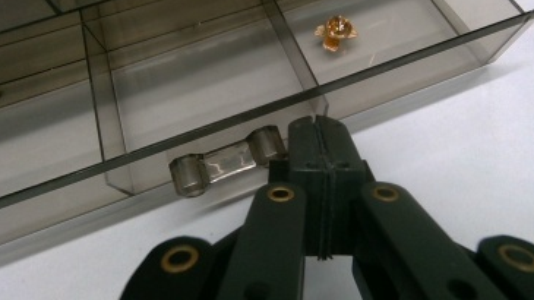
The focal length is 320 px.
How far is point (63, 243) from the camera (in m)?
0.106
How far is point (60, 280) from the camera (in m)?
0.102
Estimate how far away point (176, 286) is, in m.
0.049
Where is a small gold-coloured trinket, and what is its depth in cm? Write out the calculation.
Position in the image: (338, 30)
Edge pixels: (324, 40), (350, 22)
Apparent size = √((350 − 324)² + (40 − 22)²) = 32 px
Real size ≈ 1.4 cm
Depth = focal length × real size ÷ apparent size = 320 × 1.4 ÷ 32 = 14.0 cm
